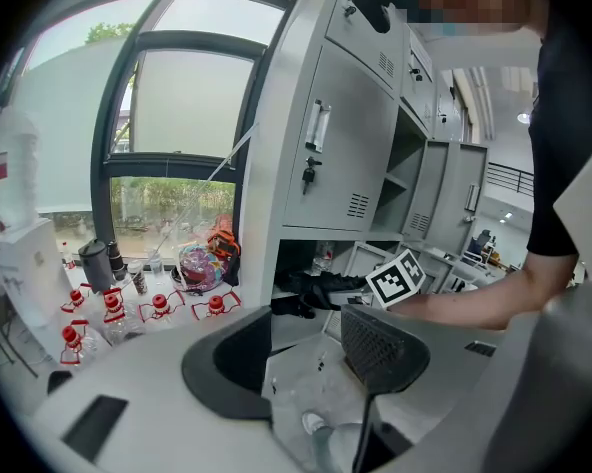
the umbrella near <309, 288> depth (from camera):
15.5 in
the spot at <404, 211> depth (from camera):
22.7 in
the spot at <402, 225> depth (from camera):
23.1 in
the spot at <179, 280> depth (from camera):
28.8 in
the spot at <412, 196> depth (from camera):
21.2 in
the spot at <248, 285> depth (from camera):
21.1 in
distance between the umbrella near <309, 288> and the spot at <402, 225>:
20.4 in
